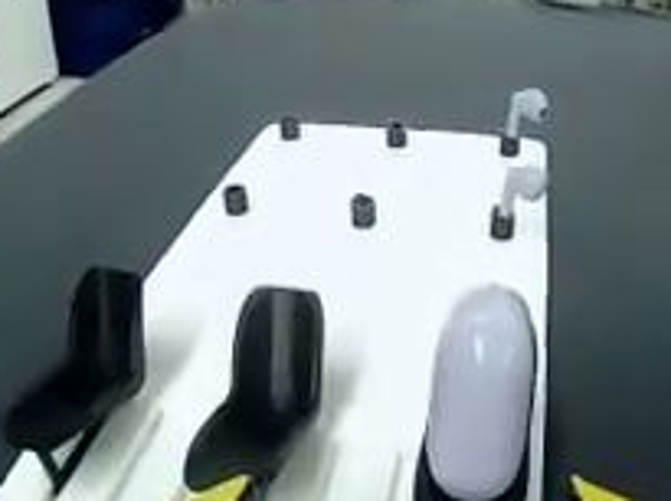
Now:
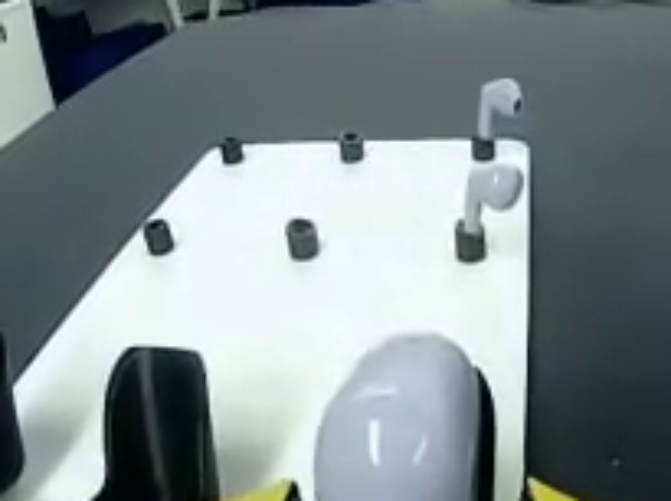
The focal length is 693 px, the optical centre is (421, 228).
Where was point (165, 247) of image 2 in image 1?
[241, 208]
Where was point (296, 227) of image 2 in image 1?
[359, 201]
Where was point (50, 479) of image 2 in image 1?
[165, 394]
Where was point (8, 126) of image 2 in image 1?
[13, 75]
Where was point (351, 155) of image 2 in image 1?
[396, 141]
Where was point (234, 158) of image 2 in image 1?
[291, 135]
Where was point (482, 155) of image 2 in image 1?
[508, 151]
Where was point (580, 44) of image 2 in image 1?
[590, 52]
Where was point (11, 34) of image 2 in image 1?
out of view
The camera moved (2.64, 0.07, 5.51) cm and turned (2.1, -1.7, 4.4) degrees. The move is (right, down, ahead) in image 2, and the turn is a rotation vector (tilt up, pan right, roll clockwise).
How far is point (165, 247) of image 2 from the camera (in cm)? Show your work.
Same point in image 1: (241, 208)
Lens distortion: too large to triangulate
Depth ≈ 25.4 cm
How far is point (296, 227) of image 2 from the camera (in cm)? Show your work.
Same point in image 1: (359, 201)
Lens distortion: small
Corrected for the turn = (359, 201) rotated by (-2.1, 1.7, -4.4) degrees = (379, 230)
Shift in x = 379 − 296 = 83 px
Pixels from centre = 379 − 421 = -42 px
Depth = (focal length × move right − pixels from centre × move ahead) ÷ shift = (693 × 2.64 − (-42) × 5.51) ÷ 83 = (1829.52 − (-231.42)) ÷ 83 = 2060.94 ÷ 83 = 24.8 cm
